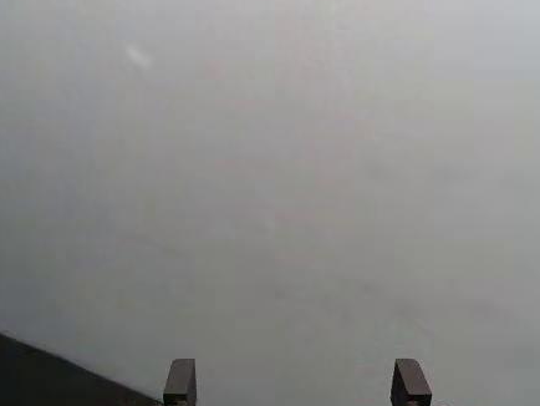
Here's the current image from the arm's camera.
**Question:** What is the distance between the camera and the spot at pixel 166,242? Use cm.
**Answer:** 49.7

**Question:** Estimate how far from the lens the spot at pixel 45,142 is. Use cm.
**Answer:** 55.2

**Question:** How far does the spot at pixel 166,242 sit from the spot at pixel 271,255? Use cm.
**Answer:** 11.9

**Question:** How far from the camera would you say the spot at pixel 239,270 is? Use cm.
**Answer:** 46.2

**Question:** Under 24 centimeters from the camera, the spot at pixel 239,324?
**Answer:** no

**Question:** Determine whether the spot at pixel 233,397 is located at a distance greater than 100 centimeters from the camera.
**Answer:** no

